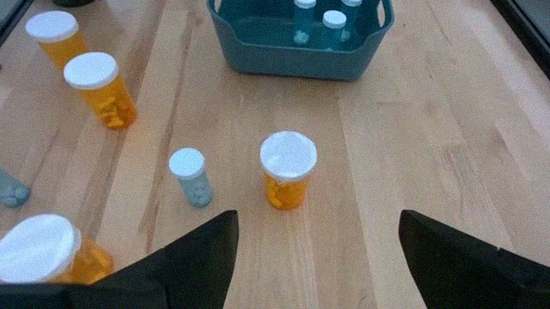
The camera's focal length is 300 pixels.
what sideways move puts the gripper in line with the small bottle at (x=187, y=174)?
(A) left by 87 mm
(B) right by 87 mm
(A) left by 87 mm
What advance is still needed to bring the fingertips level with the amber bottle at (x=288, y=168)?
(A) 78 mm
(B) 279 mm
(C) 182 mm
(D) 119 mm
(D) 119 mm
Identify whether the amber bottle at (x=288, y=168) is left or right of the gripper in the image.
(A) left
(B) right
(A) left
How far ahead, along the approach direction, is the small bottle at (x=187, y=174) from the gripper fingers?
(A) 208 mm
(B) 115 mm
(B) 115 mm
